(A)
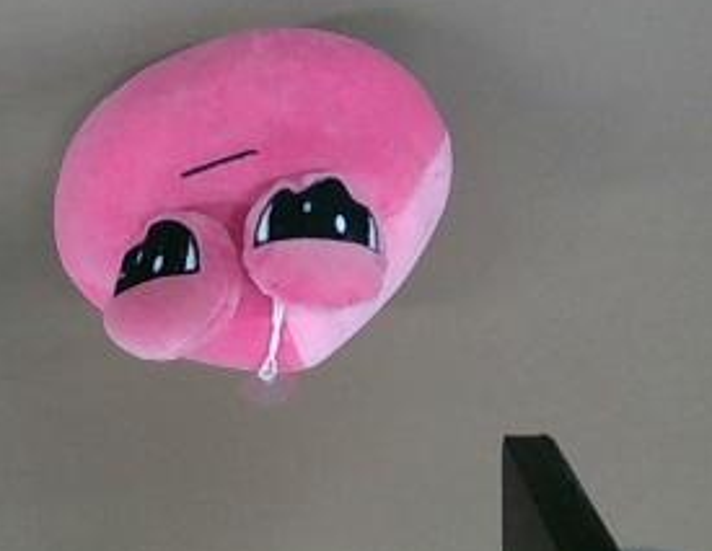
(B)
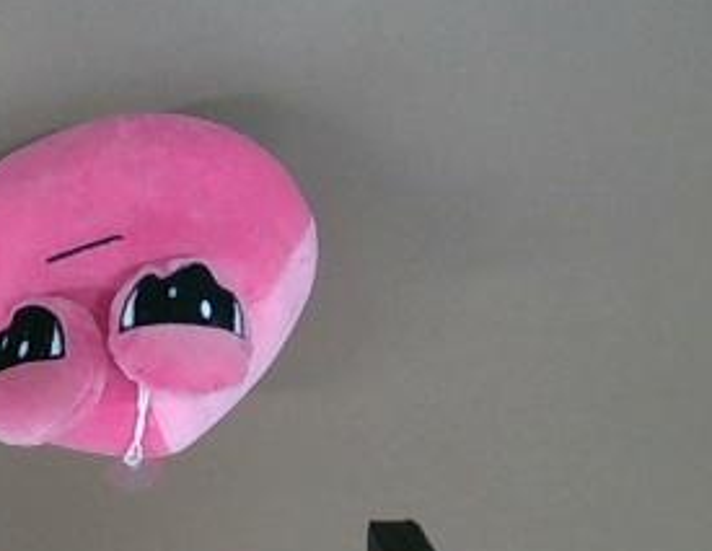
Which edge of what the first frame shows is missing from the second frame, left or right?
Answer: Left
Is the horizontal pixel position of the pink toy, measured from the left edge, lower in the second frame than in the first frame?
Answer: Yes
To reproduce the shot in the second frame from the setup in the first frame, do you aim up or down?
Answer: Up
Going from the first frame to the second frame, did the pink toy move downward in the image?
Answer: Yes
